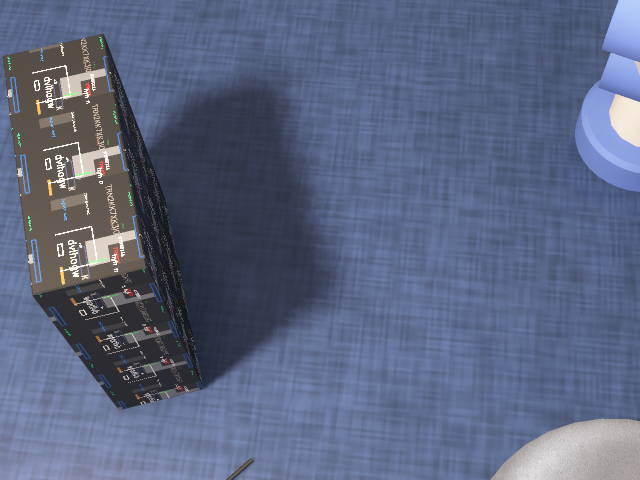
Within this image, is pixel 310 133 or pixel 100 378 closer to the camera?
pixel 100 378

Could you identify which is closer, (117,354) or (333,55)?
(117,354)

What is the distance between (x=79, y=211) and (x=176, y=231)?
232 millimetres

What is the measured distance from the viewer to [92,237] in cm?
54.5

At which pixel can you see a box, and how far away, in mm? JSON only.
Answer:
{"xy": [98, 223], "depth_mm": 549}

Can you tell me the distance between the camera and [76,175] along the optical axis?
0.564m

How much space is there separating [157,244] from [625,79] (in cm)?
34.4

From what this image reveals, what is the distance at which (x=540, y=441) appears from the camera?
678mm

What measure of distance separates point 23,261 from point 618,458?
1.542 feet

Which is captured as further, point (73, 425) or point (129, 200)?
point (73, 425)

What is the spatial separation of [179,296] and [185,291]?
55mm

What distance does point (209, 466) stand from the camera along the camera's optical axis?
2.289ft

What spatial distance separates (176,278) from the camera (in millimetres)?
717

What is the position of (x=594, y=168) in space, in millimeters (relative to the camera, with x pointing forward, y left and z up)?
(783, -218, 57)

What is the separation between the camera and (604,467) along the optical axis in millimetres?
676

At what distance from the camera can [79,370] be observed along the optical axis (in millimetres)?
734

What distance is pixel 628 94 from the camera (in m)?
0.705

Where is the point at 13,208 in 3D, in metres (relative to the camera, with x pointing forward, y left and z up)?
(0.800, 0.249, 0.026)
